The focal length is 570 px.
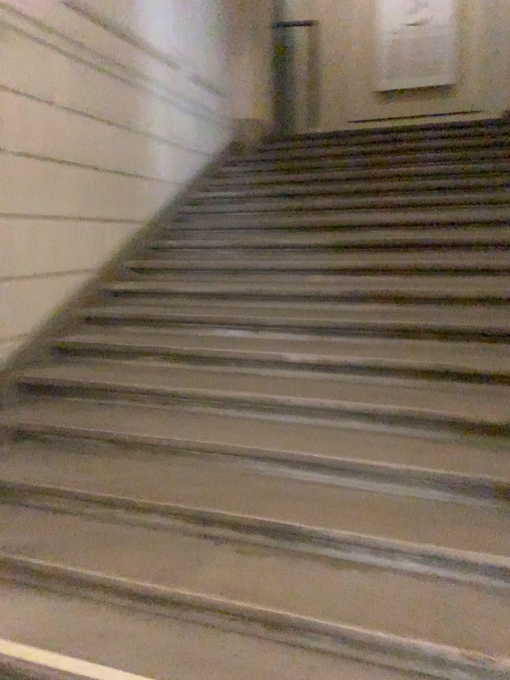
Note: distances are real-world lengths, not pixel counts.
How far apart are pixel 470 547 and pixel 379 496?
391 mm

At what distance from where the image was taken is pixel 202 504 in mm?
2262

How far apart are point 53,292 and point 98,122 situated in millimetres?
1290

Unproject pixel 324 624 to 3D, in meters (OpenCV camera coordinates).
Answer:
(0.21, 0.88, 1.75)

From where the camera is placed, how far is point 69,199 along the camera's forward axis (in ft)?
12.0

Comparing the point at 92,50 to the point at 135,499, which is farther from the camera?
the point at 92,50

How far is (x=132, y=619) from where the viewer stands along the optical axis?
1.96 m

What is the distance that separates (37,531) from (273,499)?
96 centimetres

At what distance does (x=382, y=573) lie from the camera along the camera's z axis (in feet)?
6.48

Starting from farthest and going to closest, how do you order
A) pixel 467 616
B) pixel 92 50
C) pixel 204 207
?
1. pixel 204 207
2. pixel 92 50
3. pixel 467 616

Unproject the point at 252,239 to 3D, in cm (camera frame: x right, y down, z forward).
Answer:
(-3, -73, 422)

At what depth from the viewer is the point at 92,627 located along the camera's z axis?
193cm

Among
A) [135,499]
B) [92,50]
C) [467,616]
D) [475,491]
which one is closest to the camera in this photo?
[467,616]

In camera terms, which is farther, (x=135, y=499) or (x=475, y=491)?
(x=135, y=499)

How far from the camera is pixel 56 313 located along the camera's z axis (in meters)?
3.54

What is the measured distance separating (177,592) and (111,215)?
2932 mm

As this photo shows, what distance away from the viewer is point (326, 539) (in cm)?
207

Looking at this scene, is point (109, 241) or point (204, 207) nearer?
point (109, 241)

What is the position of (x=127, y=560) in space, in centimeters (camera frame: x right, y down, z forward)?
(-47, 82, 209)

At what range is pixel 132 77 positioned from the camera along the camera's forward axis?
4395 millimetres

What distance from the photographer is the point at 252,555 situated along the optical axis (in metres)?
2.10

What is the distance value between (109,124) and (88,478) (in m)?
2.69

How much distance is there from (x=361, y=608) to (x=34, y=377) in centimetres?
201
